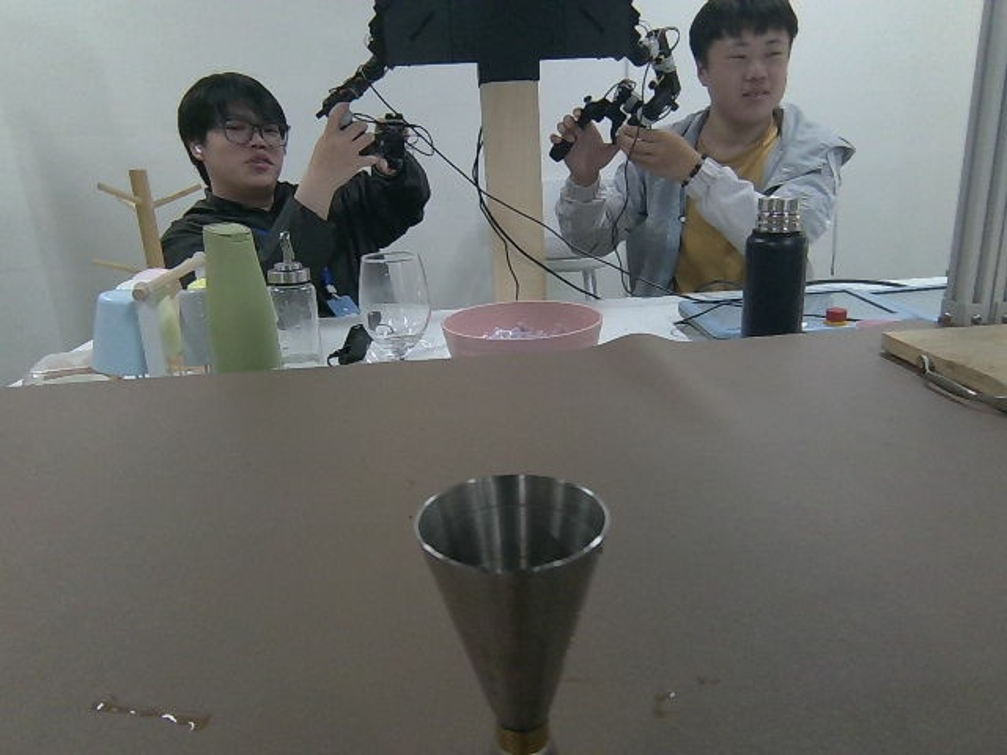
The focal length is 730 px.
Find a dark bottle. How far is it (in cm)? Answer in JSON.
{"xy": [778, 243], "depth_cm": 84.5}
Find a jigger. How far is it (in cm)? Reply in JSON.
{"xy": [512, 541], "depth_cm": 19.6}
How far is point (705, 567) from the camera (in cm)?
36.0
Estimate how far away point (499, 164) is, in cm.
124.2
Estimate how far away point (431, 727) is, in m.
0.270
